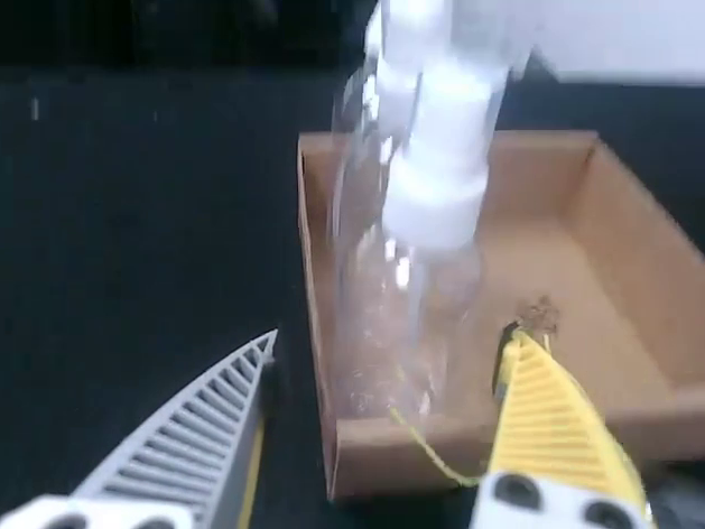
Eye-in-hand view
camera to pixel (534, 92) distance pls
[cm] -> 43.5 centimetres
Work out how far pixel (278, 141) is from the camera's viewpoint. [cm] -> 34.9 centimetres
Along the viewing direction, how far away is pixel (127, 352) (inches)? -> 8.7 inches
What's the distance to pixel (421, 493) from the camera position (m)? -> 0.193 metres
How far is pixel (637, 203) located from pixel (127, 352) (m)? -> 0.250 metres
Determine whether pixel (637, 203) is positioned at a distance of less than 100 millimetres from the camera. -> no
